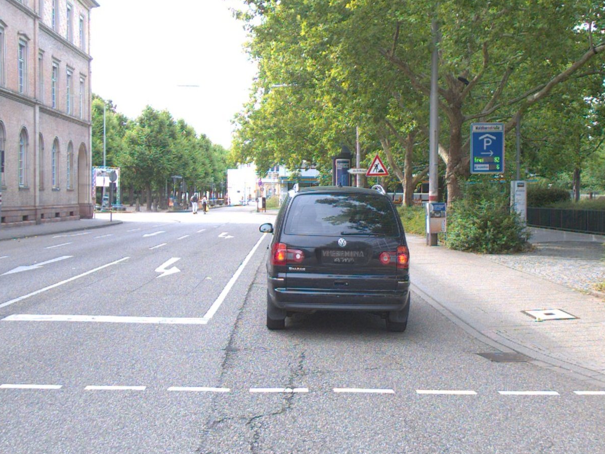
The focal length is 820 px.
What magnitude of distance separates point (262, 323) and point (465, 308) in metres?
3.41

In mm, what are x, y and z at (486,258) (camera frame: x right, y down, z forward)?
(4638, 761, 20457)

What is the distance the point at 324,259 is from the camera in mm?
8951

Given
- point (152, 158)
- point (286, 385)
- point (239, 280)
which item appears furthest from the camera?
point (152, 158)

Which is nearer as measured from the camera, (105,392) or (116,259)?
(105,392)

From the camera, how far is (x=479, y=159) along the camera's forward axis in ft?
87.1

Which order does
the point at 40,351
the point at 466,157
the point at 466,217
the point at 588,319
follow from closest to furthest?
the point at 40,351
the point at 588,319
the point at 466,217
the point at 466,157

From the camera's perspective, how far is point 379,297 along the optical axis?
9.03 metres

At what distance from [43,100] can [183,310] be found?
116 feet

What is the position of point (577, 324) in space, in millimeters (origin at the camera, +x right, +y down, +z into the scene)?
(3595, 1215, 10635)

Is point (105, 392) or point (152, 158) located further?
point (152, 158)

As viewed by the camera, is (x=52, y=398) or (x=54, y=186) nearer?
(x=52, y=398)

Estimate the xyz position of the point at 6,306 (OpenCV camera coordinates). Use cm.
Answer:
(-424, 109, 1181)

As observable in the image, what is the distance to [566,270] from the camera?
17.2 meters

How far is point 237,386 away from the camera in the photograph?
7.19 meters

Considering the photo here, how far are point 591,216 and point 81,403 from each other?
91.7 feet

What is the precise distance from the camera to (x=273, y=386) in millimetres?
7245

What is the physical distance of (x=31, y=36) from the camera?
4075 cm

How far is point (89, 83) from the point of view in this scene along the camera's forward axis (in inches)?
2118

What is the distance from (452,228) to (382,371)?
1862cm

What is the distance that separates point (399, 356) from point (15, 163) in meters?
33.5

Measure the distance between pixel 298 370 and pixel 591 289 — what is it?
764 cm

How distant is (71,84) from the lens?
49.9 m
